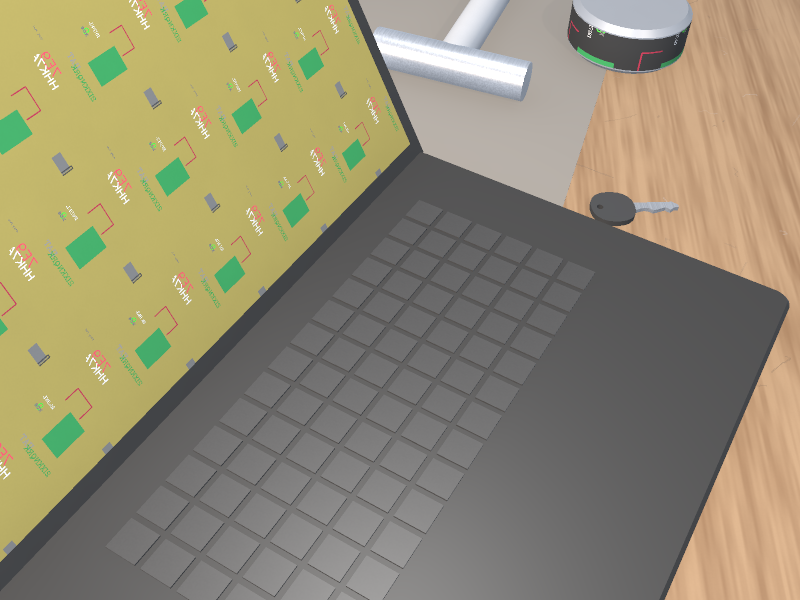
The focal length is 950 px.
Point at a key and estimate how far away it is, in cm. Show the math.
Position in the image: (623, 208)
Edges: (590, 209), (677, 209)
Span in the image = 677 − 590 = 87 px
Physical span ≈ 5.3 cm
Depth = focal length × physical span / span in the image = 950 × 5.3 / 87 = 57.9 cm
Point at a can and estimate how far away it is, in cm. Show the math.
Position in the image: (629, 33)
Edges: (567, 37), (686, 37)
Span in the image = 686 − 567 = 119 px
Physical span ≈ 8.3 cm
Depth = focal length × physical span / span in the image = 950 × 8.3 / 119 = 66.3 cm
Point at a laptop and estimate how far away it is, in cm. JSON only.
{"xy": [325, 334], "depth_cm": 48.1}
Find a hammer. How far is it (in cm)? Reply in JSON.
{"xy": [459, 54], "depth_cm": 64.0}
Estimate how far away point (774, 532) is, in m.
0.43
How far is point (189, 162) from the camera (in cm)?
45.1
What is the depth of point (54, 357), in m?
0.40
